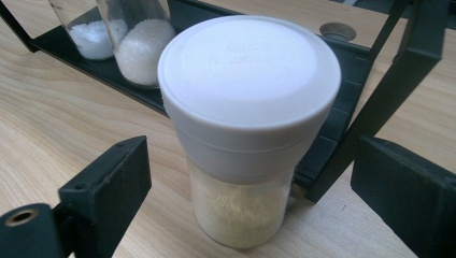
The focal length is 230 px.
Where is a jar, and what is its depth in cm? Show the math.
Pixel: (140, 42)
Opposite edges: (113, 48), (173, 28)
Apparent span = sqrt((173 - 113)**2 + (48 - 28)**2) = 63 px
Actual span ~ 5.8 cm
Depth = focal length * actual span / apparent span = 230 * 5.8 / 63 = 21.2 cm
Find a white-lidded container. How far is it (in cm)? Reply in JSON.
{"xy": [248, 70], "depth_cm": 6.7}
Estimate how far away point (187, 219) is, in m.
0.175
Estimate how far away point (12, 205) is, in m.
0.183
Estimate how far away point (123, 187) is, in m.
0.071
